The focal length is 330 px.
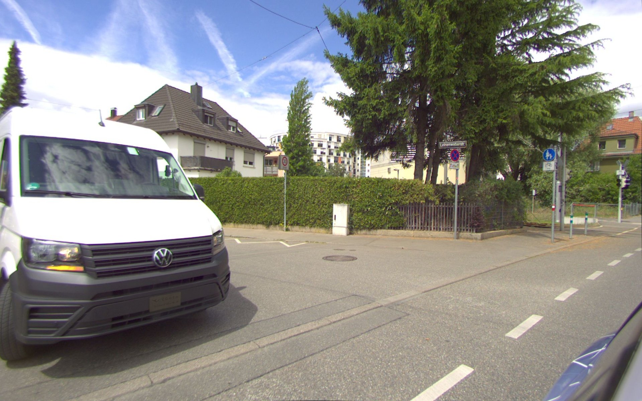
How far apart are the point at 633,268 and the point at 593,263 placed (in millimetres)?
648

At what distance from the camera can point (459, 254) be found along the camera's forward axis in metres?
8.32

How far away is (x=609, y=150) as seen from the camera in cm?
3993

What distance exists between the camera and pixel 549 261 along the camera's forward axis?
7667mm

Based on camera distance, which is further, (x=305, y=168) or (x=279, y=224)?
(x=305, y=168)

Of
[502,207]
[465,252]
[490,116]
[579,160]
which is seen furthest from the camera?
[579,160]

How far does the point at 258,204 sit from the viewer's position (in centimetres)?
1499

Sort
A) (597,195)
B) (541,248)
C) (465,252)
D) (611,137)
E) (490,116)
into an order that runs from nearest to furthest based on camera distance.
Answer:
(465,252) → (541,248) → (490,116) → (597,195) → (611,137)

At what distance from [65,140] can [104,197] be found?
1.10 meters

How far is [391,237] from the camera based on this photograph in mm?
11662

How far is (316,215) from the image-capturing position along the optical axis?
45.0 ft

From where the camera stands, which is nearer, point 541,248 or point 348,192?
point 541,248

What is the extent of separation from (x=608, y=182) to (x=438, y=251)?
36039 mm

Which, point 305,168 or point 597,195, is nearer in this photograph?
point 597,195

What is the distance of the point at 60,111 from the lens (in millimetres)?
4256

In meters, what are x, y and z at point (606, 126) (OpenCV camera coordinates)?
(33.36, -7.84, 38.25)

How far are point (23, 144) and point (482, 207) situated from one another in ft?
38.1

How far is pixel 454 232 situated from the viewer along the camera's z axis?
1139cm

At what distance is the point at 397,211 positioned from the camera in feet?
40.3

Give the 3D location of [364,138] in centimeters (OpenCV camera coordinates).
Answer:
(210, -242, 1439)

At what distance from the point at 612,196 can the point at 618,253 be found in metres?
32.8

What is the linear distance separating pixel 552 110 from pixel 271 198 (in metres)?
11.3

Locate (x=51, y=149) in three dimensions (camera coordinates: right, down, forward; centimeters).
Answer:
(-363, -62, 455)
